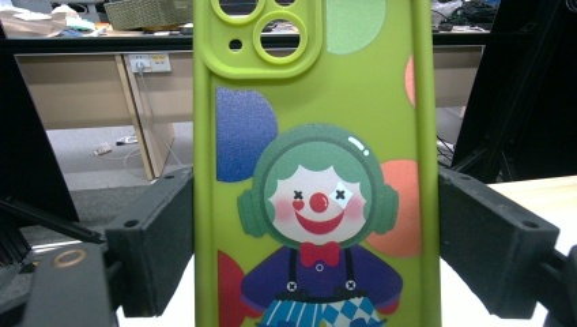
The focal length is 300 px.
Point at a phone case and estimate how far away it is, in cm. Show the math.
Pixel: (317, 221)
Edges: (193, 163), (436, 163)
Span in pixels = 436 − 193 = 243 px
Actual span ≈ 6.6 cm
Depth = focal length × actual span / span in pixels = 300 × 6.6 / 243 = 8.1 cm
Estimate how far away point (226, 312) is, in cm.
8.0
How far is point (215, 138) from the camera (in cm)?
8.1
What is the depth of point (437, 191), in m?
0.081
